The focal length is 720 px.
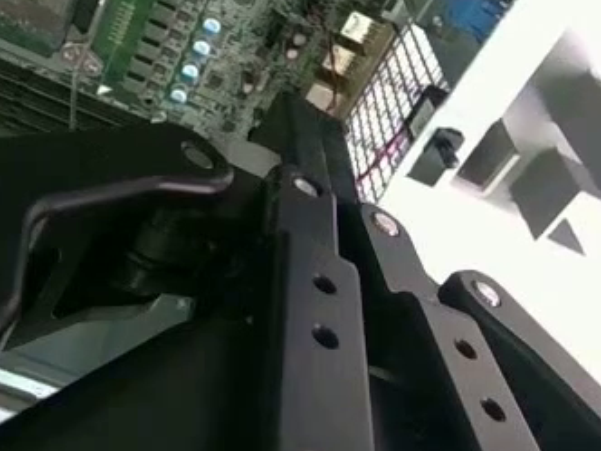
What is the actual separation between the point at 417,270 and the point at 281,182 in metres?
0.03

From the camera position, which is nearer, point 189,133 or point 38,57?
point 189,133

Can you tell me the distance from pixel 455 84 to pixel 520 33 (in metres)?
0.02

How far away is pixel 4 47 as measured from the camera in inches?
13.45

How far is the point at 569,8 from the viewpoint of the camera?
18.6cm

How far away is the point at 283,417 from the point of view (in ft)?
0.23

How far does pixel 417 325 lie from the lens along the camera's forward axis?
0.321 ft

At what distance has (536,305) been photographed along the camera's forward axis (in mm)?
475

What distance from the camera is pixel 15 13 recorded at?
0.33 metres

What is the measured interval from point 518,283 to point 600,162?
0.14m

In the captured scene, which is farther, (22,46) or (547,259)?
(547,259)

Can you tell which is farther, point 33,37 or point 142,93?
point 142,93

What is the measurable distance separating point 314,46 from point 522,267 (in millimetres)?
205

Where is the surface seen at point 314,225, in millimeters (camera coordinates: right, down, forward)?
(2, 0, 111)

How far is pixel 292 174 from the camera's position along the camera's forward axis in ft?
0.40

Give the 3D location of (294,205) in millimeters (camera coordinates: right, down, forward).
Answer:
(-1, -3, 113)

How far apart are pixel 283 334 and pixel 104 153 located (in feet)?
0.13

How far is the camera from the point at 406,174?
21.6 cm

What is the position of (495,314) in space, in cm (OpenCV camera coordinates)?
(3.0, 1.3, 11.4)

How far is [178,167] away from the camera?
10.6cm

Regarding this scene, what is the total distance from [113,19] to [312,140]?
23.0cm

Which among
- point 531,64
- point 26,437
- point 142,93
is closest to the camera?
point 26,437

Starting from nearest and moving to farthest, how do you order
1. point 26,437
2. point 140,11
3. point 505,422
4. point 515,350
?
point 26,437, point 505,422, point 515,350, point 140,11
